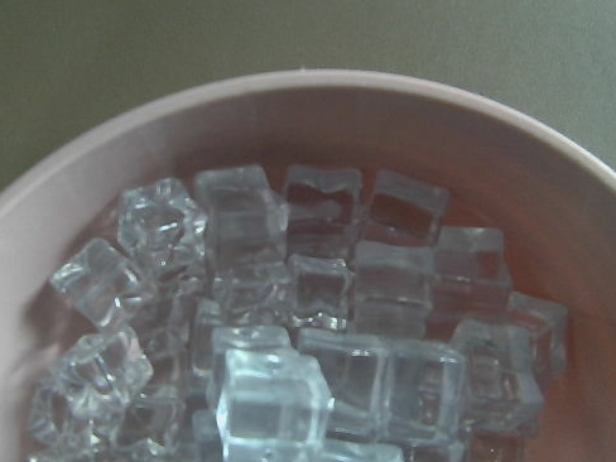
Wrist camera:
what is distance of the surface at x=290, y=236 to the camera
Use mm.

It's about 172 millimetres away.

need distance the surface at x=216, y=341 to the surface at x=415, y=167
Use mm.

It comes to 75 millimetres.

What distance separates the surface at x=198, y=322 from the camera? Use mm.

The camera is 169 millimetres from the surface at x=198, y=322.

